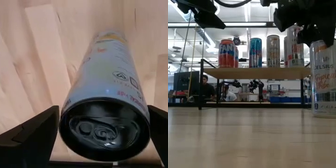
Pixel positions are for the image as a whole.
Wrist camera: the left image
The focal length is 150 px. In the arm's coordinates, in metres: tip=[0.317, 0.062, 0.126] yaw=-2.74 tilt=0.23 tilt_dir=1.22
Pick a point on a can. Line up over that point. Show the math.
Can: at (104, 122)
Spot straight below the gripper: (103, 110)
Error right in the image ≈ 0.001 m
Error up in the image ≈ 0.006 m, after correcting for the viewing angle (in raw pixels, the point is below the landing spot)
Image right, in the arm's axes = (cos(yaw), sin(yaw)) = (cos(-2.74), sin(-2.74)) = (-0.920, -0.391)
Image up, in the arm's axes = (-sin(yaw), cos(yaw)) = (0.391, -0.920)
Move = error right × image right + error up × image up = 0.001 × (-0.920, -0.391) + 0.006 × (0.391, -0.920) = (0.001, -0.006) m
New position = tip + move = (0.317, 0.062) + (0.001, -0.006) = (0.318, 0.056) m
Length of the move = √(0.001² + (-0.006)²) = 0.006 m
Lined up already (within 0.02 m)? 0.006 < 0.02, so yes
